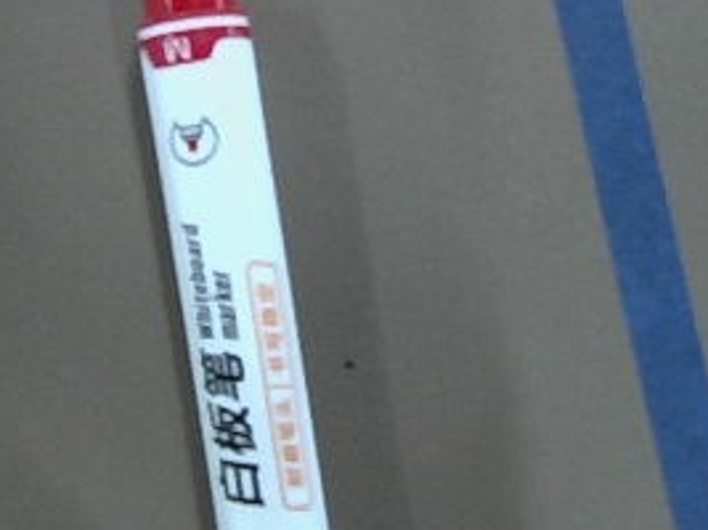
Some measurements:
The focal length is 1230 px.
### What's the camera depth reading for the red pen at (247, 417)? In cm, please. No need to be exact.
17 cm.

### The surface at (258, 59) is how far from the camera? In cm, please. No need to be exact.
18 cm.

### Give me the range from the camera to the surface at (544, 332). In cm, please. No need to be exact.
18 cm.

